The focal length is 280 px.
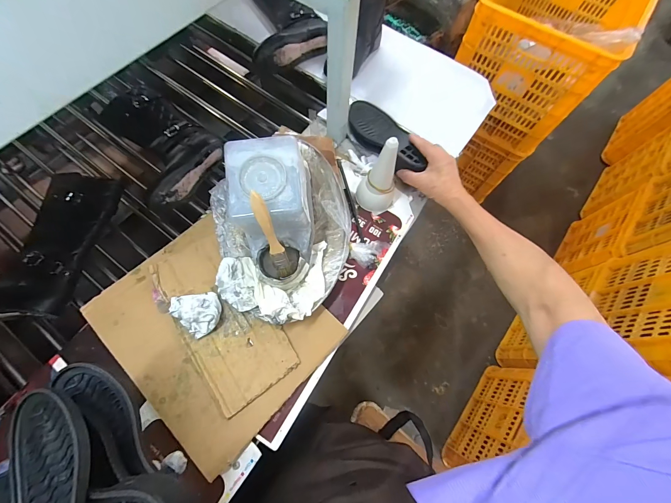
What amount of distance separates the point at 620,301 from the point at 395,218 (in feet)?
2.522

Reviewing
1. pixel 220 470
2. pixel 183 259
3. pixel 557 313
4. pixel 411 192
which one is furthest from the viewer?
pixel 411 192

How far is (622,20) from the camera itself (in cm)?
106.2

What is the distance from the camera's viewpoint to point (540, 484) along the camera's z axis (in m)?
0.187

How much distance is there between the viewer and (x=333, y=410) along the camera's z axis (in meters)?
1.152

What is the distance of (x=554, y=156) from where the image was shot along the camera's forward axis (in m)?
1.404

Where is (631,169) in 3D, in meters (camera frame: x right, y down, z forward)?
(1.379, -0.380, 1.324)

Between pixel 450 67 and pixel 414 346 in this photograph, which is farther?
pixel 414 346

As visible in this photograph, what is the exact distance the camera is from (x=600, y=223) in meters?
1.198

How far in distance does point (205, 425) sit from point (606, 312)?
40.98 inches

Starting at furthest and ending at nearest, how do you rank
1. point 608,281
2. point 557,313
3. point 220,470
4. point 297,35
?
1. point 608,281
2. point 297,35
3. point 220,470
4. point 557,313

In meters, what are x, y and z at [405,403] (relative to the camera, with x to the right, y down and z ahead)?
(0.279, 0.602, 1.127)

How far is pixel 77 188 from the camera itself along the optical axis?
52.4 centimetres

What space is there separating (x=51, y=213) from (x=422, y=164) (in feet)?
2.271

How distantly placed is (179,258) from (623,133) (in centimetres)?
228.2

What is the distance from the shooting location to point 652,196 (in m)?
1.019

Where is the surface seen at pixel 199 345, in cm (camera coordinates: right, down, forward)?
(-19.8, 13.7, 41.5)

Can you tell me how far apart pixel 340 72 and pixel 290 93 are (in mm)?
363

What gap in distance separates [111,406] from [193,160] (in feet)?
1.354

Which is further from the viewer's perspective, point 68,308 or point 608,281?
point 608,281

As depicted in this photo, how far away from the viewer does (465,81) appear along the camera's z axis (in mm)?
671

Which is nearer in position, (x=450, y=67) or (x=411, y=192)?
(x=411, y=192)

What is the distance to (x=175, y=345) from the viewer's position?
42.0cm
